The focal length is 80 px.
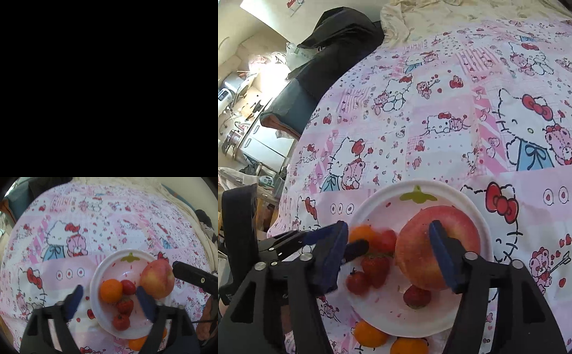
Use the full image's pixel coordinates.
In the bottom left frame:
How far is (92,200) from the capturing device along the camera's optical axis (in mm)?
262

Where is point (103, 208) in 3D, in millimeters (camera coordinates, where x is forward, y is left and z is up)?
(249, 19, 196)

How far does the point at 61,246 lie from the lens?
0.150 meters

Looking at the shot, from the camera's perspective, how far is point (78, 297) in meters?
0.091

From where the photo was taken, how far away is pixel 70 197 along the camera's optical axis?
242 mm

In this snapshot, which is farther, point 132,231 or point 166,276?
point 132,231

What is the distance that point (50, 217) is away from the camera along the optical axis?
17.8 centimetres

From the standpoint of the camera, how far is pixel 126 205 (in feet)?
0.929

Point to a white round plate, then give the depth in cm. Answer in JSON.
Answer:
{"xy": [95, 286], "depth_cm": 14.3}

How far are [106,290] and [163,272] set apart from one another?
10.7 cm

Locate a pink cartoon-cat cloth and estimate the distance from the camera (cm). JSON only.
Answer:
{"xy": [84, 234], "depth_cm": 18.6}

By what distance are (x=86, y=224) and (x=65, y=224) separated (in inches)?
2.37

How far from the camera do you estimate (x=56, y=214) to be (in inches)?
7.54

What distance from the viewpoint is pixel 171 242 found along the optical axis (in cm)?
24.3

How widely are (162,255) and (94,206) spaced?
276 mm

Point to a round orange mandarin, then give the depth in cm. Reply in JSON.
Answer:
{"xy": [111, 290], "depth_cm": 13.1}

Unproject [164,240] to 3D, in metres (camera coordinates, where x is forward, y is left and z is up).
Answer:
(0.235, -0.188, 0.082)

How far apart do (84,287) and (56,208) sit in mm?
277

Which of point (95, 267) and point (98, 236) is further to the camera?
point (98, 236)

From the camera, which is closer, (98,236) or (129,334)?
(129,334)
